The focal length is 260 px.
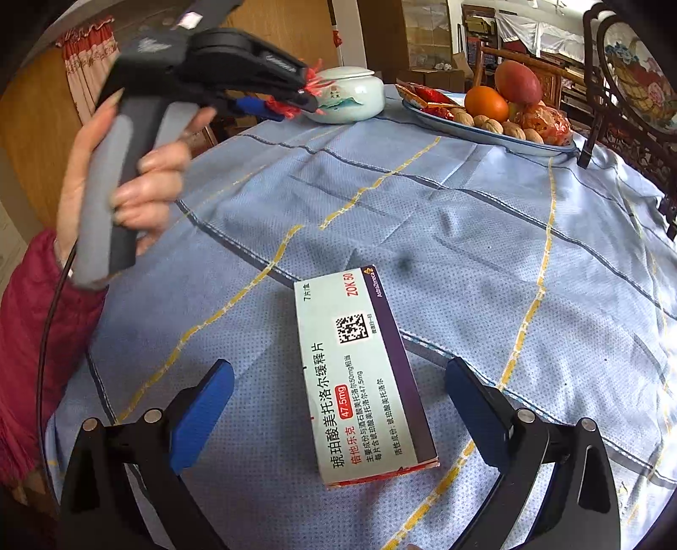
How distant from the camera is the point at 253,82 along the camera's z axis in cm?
12.6

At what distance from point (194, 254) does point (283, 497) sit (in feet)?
0.615

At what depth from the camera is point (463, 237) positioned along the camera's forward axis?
0.166 m

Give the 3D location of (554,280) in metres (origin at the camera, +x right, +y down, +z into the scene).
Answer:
(0.143, -0.005, 0.131)

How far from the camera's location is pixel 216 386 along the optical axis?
91 mm

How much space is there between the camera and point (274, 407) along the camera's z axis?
112 millimetres

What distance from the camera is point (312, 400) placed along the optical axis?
0.096 meters

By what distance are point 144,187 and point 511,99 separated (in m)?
0.447

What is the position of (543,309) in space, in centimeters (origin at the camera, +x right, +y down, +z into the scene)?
(12.0, 1.3, 12.0)

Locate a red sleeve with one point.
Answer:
[37,338]

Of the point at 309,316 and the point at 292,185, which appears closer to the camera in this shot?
the point at 309,316

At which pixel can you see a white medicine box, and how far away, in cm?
(360, 380), 9.9 cm

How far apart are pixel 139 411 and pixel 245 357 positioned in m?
0.087

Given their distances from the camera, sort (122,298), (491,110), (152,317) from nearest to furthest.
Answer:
(152,317), (122,298), (491,110)

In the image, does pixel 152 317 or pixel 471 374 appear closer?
pixel 471 374

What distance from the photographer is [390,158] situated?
25.3 centimetres

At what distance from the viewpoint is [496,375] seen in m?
0.106

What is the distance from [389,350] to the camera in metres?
0.106

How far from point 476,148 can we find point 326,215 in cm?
21.3
